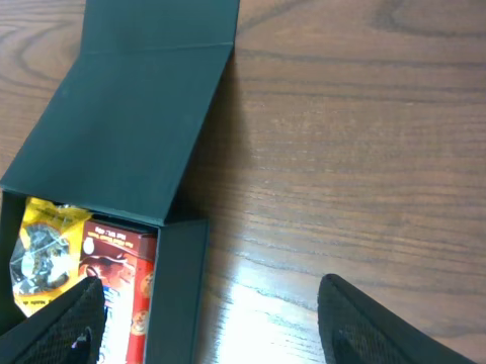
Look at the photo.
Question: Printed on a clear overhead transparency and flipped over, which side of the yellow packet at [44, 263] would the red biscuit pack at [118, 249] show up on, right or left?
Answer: Left

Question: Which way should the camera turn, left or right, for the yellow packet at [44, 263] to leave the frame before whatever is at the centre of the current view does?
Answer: Right

